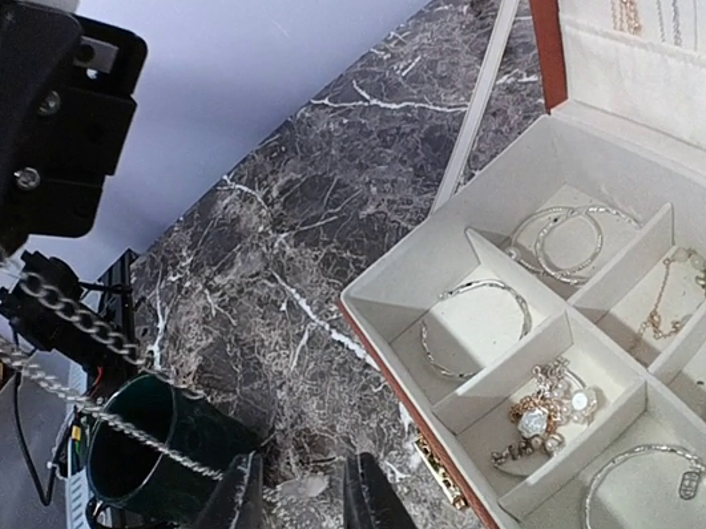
If the screen darkens row by row starting at the top, which of the mixed jewelry at (x=563, y=400) or the lid at (x=634, y=1) goes dark first?
a) the mixed jewelry
b) the lid

b) the lid

After mirroring the image left-to-right, which would appear higher, the lid at (x=634, y=1) or the mixed jewelry at (x=563, y=400)?
a) the mixed jewelry
b) the lid

b) the lid

